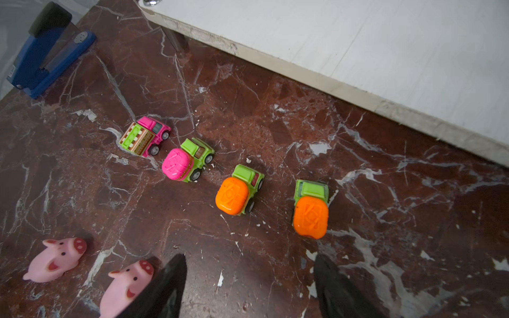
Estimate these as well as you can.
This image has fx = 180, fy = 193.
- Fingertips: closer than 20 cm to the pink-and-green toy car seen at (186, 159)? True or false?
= true
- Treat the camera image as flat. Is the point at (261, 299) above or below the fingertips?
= below
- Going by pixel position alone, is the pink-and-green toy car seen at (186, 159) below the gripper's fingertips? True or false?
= false
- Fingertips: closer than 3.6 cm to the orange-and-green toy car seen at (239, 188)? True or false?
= false
